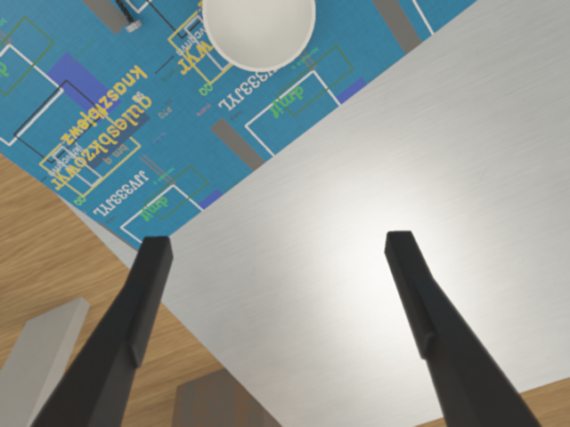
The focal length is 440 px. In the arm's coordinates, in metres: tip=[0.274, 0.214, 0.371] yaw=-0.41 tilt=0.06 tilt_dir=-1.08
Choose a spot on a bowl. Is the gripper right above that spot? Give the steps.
Bowl: at (259, 30)
Where the gripper would land: (256, 14)
Gap right in the image ≈ 0.002 m
Gap up in the image ≈ -0.012 m
Image right, in the arm's axes = (cos(yaw), sin(yaw)) = (cos(-0.41), sin(-0.41)) = (0.917, -0.399)
Image up, in the arm's axes = (-sin(yaw), cos(yaw)) = (0.399, 0.917)
Move = gap right × image right + gap up × image up = 0.002 × (0.917, -0.399) + (-0.012) × (0.399, 0.917) = (-0.003, -0.012) m
Goal = tip + move = (0.274, 0.214) + (-0.003, -0.012) = (0.271, 0.202) m
Distance to move = √((-0.003)² + (-0.012)²) = 0.012 m
Lined up (within 0.02 m)? 0.012 < 0.02, so yes
